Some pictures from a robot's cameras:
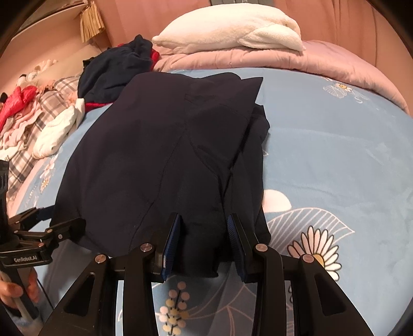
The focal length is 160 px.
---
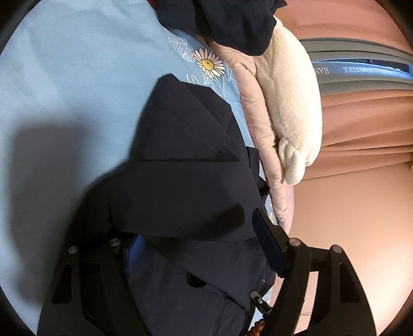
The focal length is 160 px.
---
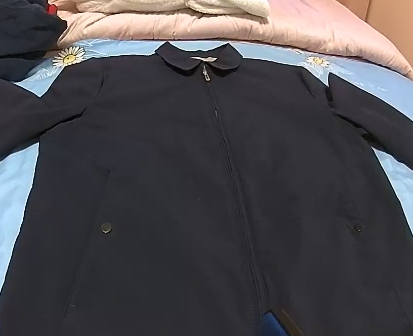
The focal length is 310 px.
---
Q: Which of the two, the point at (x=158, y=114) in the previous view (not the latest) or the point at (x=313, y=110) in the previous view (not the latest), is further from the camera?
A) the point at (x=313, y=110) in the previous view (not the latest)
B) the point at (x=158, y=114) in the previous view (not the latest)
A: A
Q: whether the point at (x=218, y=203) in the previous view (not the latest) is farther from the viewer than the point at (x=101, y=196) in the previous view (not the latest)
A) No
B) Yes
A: B
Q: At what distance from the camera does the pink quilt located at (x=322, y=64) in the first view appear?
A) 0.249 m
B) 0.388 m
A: A
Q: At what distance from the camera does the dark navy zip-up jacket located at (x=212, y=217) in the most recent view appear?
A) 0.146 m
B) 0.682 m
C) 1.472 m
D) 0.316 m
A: D
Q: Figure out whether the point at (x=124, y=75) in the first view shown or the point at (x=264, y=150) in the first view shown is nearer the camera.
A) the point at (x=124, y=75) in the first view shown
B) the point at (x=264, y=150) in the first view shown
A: B
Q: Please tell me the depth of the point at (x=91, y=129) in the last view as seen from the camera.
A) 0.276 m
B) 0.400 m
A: B
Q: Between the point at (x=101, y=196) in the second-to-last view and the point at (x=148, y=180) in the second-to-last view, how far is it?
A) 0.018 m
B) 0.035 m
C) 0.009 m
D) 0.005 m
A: B
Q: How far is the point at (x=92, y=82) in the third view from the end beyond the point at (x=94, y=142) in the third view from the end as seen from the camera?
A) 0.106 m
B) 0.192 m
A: B
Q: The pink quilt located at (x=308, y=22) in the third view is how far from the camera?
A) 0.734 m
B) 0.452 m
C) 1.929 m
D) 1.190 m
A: A
